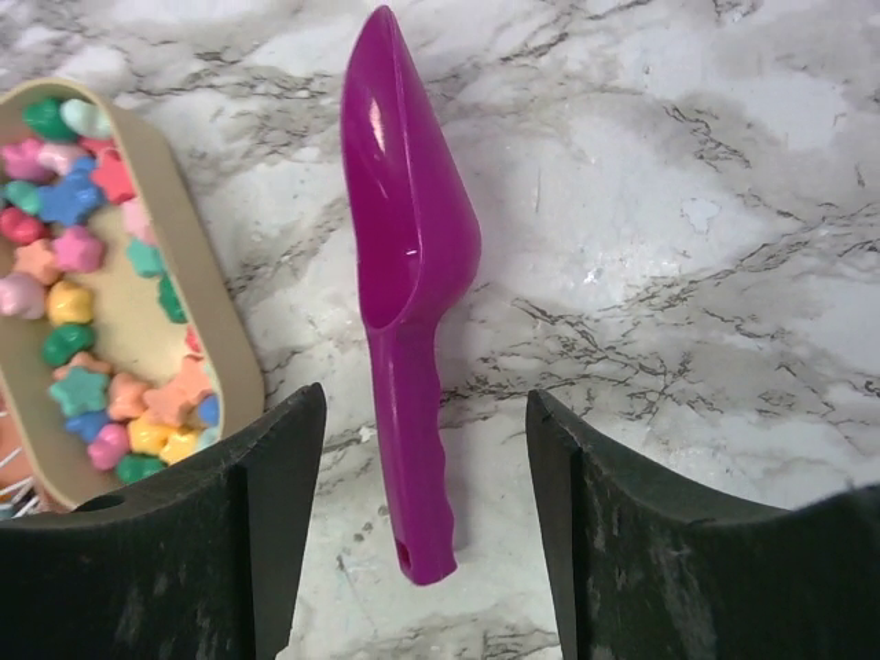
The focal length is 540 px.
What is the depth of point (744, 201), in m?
0.224
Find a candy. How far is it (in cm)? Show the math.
Location: (83, 316)
Edges: (69, 281), (69, 323)
Apparent span = 323 - 281 = 42 px
True span ≈ 2.2 cm
Distance from the camera = focal length × true span / apparent span = 540 × 2.2 / 42 = 28.3 cm
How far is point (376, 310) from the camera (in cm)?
21.3
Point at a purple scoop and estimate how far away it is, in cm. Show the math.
Location: (406, 303)
Edges: (360, 300), (468, 287)
Apparent span = √((468 - 360)² + (300 - 287)²) = 109 px
True span ≈ 4.3 cm
Distance from the camera = focal length × true span / apparent span = 540 × 4.3 / 109 = 21.3 cm
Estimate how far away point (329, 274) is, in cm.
25.6
